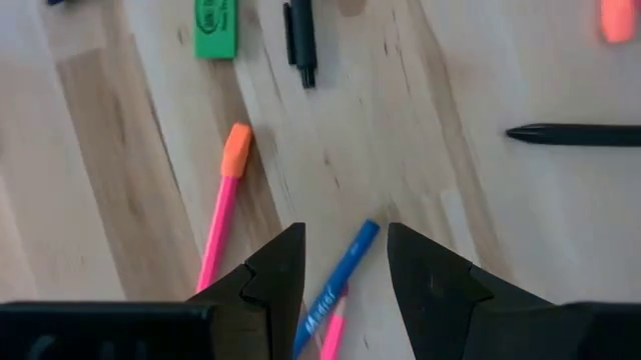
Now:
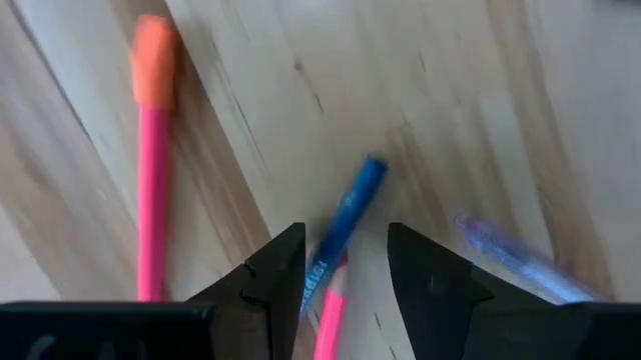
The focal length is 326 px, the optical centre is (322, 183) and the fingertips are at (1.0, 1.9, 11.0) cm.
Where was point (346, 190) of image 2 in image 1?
[351, 243]
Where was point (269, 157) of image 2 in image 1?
[301, 217]
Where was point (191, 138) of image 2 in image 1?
[250, 199]
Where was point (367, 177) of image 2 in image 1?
[366, 234]
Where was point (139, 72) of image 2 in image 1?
[226, 157]
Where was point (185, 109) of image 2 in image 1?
[249, 180]
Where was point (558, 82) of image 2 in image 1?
[489, 185]
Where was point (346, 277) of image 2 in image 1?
[345, 305]
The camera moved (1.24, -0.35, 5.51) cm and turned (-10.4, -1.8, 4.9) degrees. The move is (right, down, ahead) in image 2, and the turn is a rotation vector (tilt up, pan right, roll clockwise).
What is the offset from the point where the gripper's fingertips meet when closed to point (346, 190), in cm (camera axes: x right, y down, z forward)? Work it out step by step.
Same point in image 1: (351, 243)
Lens distortion: small
Without the rotation = (351, 243) rotated by (10.4, 1.8, -4.9) degrees = (363, 180)
Disparity in x = 363 - 346 = 17 px
Pixels from centre = 363 - 322 = 41 px
Depth = (focal length × move right - pixels from centre × move ahead) / disparity = (326 × 1.24 - 41 × 5.51) / 17 = (404.24 - 225.91) / 17 = 178.33 / 17 = 10.5 cm
Right of the camera = (x - centre x) × depth / focal length = (346 - 322) × 10.5 / 326 = 0.8 cm
Down from the camera = (y - centre y) × depth / focal length = (190 - 183) × 10.5 / 326 = 0.2 cm
Offset = (right, down, depth) - fingertips = (0.8, 0.2, 10.5) - (1.0, 1.9, 11.0) = (-0.2, -1.7, -0.5) cm
If I closed now, would that point be between the fingertips? maybe
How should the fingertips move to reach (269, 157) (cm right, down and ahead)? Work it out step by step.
Same point in image 1: (301, 217)
Lens distortion: small
Without the rotation = (301, 217) rotated by (10.4, 1.8, -4.9) degrees = (312, 159)
Disparity in x = 312 - 269 = 43 px
Pixels from centre = 312 - 322 = -10 px
Depth = (focal length × move right - pixels from centre × move ahead) / disparity = (326 × 1.24 - (-10) × 5.51) / 43 = (404.24 - (-55.1)) / 43 = 459.34 / 43 = 10.7 cm
Right of the camera = (x - centre x) × depth / focal length = (269 - 322) × 10.7 / 326 = -1.7 cm
Down from the camera = (y - centre y) × depth / focal length = (157 - 183) × 10.7 / 326 = -0.9 cm
Offset = (right, down, depth) - fingertips = (-1.7, -0.9, 10.7) - (1.0, 1.9, 11.0) = (-2.7, -2.8, -0.3) cm
If I closed now, would that point be between the fingertips? no
